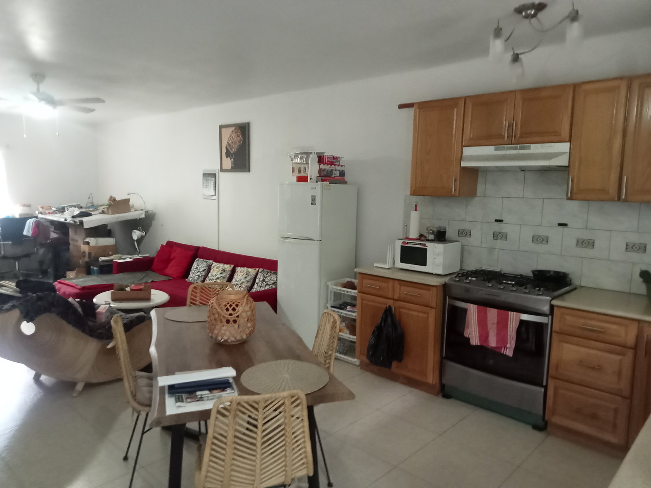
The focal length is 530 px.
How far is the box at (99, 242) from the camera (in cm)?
719.1
